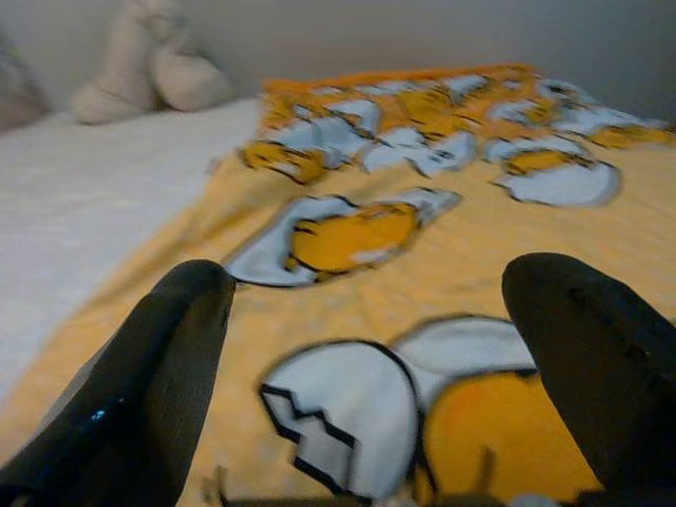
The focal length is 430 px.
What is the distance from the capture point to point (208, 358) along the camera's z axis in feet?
0.278

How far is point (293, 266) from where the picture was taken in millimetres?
386

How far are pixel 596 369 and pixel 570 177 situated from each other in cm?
48.2

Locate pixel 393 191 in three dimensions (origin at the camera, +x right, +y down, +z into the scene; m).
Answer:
(0.067, -0.069, 0.510)

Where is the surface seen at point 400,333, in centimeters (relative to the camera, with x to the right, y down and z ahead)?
(4.6, 6.0, 31.1)

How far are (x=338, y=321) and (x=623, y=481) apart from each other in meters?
0.261

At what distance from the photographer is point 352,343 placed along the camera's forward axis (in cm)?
30.8

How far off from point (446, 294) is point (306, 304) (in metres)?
0.110

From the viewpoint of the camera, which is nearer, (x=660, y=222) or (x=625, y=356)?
(x=625, y=356)

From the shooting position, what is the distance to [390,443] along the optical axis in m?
0.261

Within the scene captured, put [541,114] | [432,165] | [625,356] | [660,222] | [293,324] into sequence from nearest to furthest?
[625,356] < [293,324] < [660,222] < [432,165] < [541,114]

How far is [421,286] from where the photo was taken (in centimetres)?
35.1

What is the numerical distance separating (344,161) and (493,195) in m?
0.254

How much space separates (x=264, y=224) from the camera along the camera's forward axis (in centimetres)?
42.8

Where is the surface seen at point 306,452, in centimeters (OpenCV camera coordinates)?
(-1.8, 12.3, 26.3)

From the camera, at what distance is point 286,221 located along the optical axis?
0.435m

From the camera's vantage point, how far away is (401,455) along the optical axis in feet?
0.845

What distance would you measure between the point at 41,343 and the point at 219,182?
0.234 m

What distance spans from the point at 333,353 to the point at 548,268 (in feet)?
0.751

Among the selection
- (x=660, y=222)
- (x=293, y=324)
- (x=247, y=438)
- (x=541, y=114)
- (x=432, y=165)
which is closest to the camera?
(x=247, y=438)

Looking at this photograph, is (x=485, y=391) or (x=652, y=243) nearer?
(x=485, y=391)

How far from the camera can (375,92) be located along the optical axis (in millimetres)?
1100
